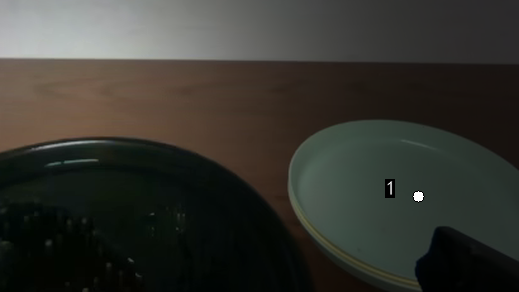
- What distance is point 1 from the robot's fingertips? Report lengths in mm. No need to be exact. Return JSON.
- {"answer_mm": 301}
